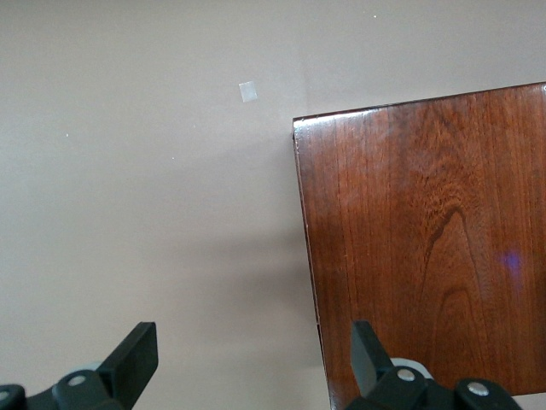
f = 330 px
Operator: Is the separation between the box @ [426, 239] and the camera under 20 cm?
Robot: no
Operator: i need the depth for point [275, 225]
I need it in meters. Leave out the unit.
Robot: 0.569
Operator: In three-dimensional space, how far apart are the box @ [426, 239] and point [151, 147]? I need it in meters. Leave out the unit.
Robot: 0.445
